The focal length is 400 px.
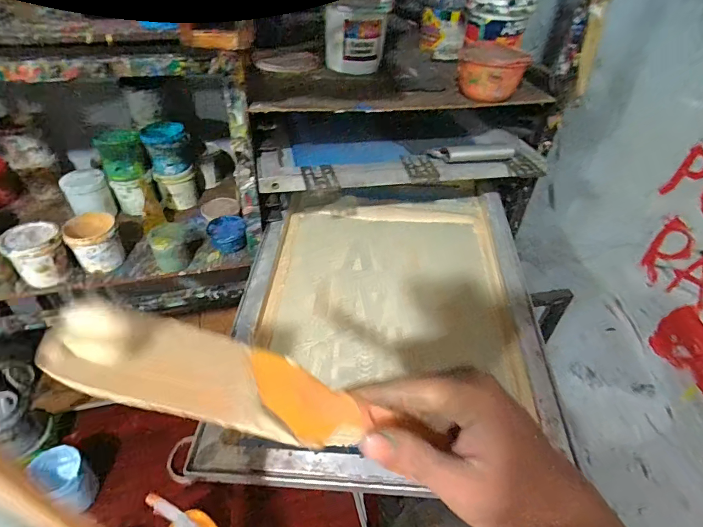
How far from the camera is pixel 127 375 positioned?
0.471ft

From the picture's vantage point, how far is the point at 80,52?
674 millimetres

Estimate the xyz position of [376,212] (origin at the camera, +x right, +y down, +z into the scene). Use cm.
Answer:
(5.2, -10.7, 83.5)

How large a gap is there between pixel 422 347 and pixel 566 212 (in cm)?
72.1

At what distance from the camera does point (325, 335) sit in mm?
624

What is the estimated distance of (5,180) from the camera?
1282mm

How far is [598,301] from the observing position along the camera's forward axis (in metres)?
1.02

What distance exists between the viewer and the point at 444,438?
0.23m

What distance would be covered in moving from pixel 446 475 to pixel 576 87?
2.391ft

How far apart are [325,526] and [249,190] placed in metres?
0.62

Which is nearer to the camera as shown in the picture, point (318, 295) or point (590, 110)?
point (318, 295)

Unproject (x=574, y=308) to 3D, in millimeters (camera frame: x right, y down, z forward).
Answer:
(612, 123, 1100)

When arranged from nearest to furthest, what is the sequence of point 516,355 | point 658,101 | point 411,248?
1. point 516,355
2. point 411,248
3. point 658,101

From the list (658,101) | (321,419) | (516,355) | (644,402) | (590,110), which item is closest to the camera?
(321,419)

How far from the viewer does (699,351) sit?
0.81m

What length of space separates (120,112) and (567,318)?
1.45m

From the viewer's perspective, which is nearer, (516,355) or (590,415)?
(516,355)

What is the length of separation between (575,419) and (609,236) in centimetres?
56.9

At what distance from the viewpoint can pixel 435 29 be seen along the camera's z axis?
808mm

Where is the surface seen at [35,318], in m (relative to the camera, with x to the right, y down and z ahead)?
(-0.763, 0.132, 0.968)

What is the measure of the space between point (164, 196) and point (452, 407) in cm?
130.7

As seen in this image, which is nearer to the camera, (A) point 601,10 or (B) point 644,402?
(A) point 601,10

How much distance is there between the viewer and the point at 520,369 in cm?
56.1
